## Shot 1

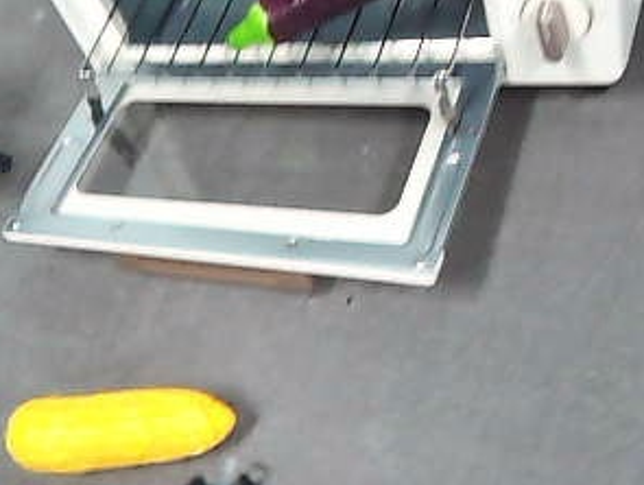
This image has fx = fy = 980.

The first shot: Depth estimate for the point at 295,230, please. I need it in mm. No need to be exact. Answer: Close to 560 millimetres.
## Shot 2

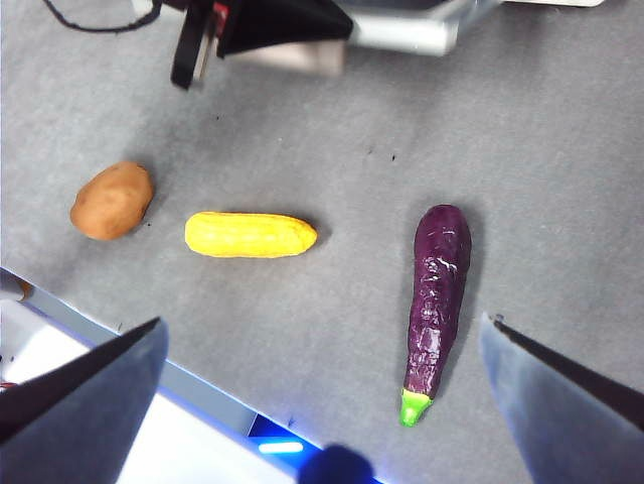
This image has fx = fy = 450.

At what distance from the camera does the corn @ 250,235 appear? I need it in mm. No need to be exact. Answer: 402 millimetres or so.
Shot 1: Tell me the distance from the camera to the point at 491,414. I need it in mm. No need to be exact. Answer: Maybe 509 millimetres.
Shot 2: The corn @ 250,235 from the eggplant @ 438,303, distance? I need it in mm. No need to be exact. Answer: Looks like 174 millimetres.
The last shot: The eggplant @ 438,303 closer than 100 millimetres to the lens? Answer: No.
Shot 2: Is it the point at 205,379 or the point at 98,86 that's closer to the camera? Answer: The point at 205,379, by the look of it.
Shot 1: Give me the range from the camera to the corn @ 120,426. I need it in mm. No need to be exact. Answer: Maybe 515 millimetres.
